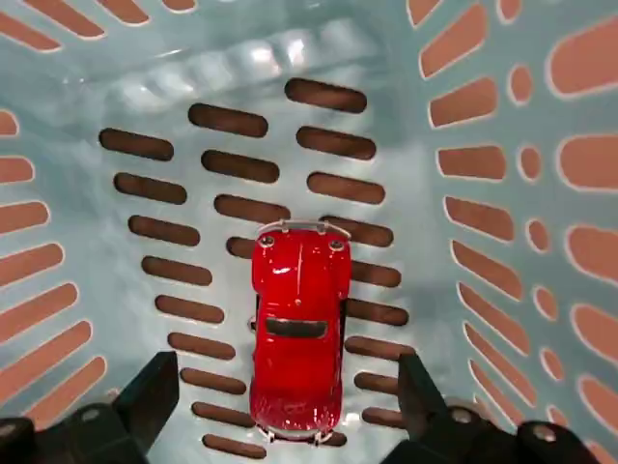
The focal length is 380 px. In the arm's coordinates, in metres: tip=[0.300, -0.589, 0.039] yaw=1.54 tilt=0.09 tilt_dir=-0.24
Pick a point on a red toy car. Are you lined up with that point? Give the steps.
Red toy car: pixel (300, 330)
Where the gripper would land: (290, 358)
Offset right in the image ≈ 0.005 m
Offset up in the image ≈ 0.013 m
Image right, in the arm's axes = (cos(yaw), sin(yaw)) = (cos(1.54), sin(1.54)) = (0.031, 1.000)
Image up, in the arm's axes = (-sin(yaw), cos(yaw)) = (-1.000, 0.031)
Move = offset right × image right + offset up × image up = 0.005 × (0.031, 1.000) + 0.013 × (-1.000, 0.031) = (-0.013, 0.005) m
New position = tip + move = (0.300, -0.589) + (-0.013, 0.005) = (0.287, -0.584) m
Length of the move = √((-0.013)² + 0.005²) = 0.014 m
Lined up (within 0.02 m)? 0.014 < 0.02, so yes
